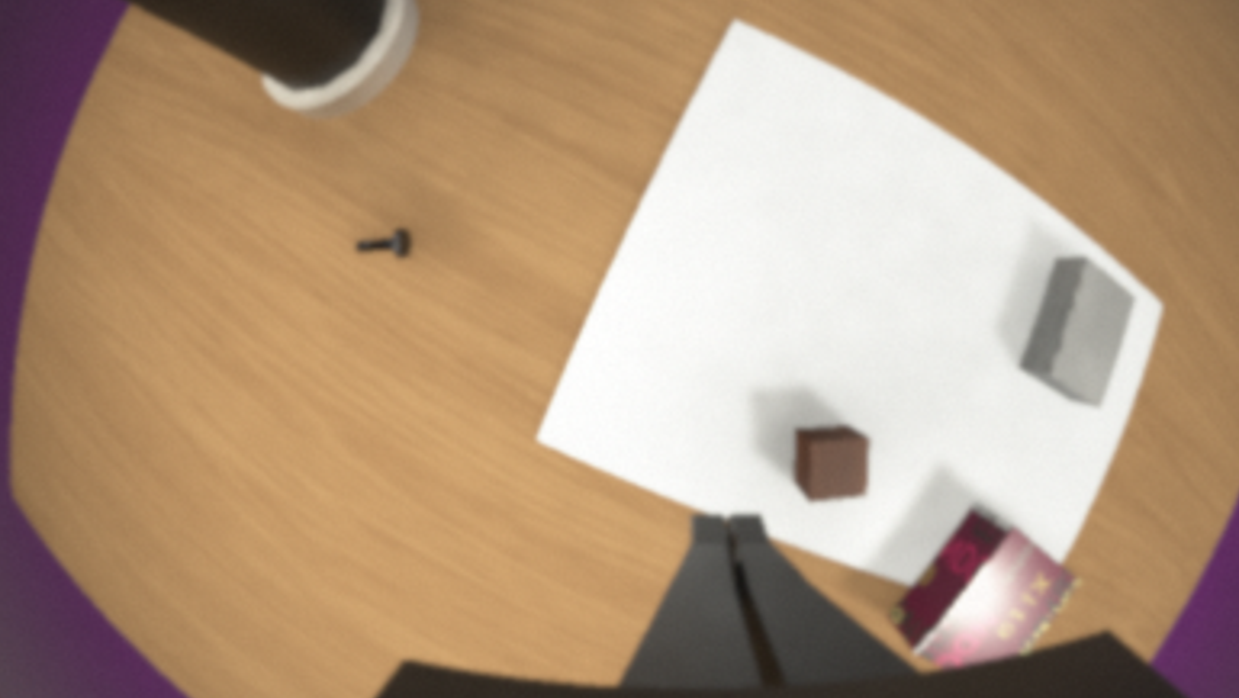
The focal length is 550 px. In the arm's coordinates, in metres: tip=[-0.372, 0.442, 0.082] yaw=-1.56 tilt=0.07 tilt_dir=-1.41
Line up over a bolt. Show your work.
Bolt: pixel (384, 242)
Going straight down, the gripper lands at: (691, 437)
Offset right in the image ≈ -0.143 m
Offset up in the image ≈ 0.090 m
Image right, in the arm's axes = (cos(yaw), sin(yaw)) = (cos(-1.56), sin(-1.56)) = (0.011, -1.000)
Image up, in the arm's axes = (-sin(yaw), cos(yaw)) = (1.000, 0.011)
Move = offset right × image right + offset up × image up = -0.143 × (0.011, -1.000) + 0.090 × (1.000, 0.011) = (0.088, 0.144) m
Target = tip + move = (-0.372, 0.442) + (0.088, 0.144) = (-0.284, 0.586) m
Length of the move = √(0.088² + 0.144²) = 0.169 m
Lined up already (within 0.02 m)? 0.169 ≥ 0.02, so no
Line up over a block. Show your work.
Block: pixel (831, 461)
Going straight down, the gripper lands at: (691, 437)
Offset right in the image ≈ 0.059 m
Offset up in the image ≈ -0.005 m
Image right, in the arm's axes = (cos(yaw), sin(yaw)) = (cos(-1.56), sin(-1.56)) = (0.011, -1.000)
Image up, in the arm's axes = (-sin(yaw), cos(yaw)) = (1.000, 0.011)
Move = offset right × image right + offset up × image up = 0.059 × (0.011, -1.000) + (-0.005) × (1.000, 0.011) = (-0.004, -0.059) m
Target = tip + move = (-0.372, 0.442) + (-0.004, -0.059) = (-0.376, 0.383) m
Length of the move = √((-0.004)² + (-0.059)²) = 0.059 m
Lined up already (within 0.02 m)? 0.059 ≥ 0.02, so no
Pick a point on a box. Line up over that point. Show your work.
Box: pixel (983, 593)
Going straight down, the gripper lands at: (691, 437)
Offset right in the image ≈ 0.143 m
Offset up in the image ≈ -0.076 m
Image right, in the arm's axes = (cos(yaw), sin(yaw)) = (cos(-1.56), sin(-1.56)) = (0.011, -1.000)
Image up, in the arm's axes = (-sin(yaw), cos(yaw)) = (1.000, 0.011)
Move = offset right × image right + offset up × image up = 0.143 × (0.011, -1.000) + (-0.076) × (1.000, 0.011) = (-0.074, -0.144) m
Target = tip + move = (-0.372, 0.442) + (-0.074, -0.144) = (-0.446, 0.298) m
Length of the move = √((-0.074)² + (-0.144)²) = 0.162 m
Lined up already (within 0.02 m)? 0.162 ≥ 0.02, so no
